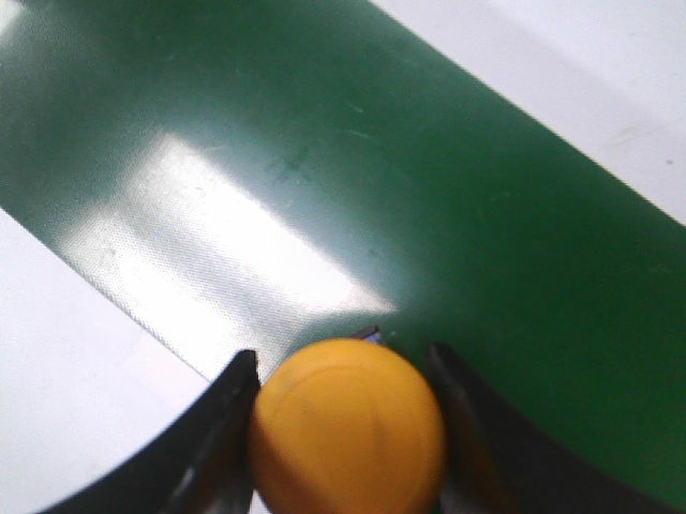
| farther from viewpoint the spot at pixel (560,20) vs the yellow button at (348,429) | The spot at pixel (560,20) |
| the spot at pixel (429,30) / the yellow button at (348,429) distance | 9.1 inches |
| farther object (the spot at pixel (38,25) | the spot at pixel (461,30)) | The spot at pixel (461,30) |
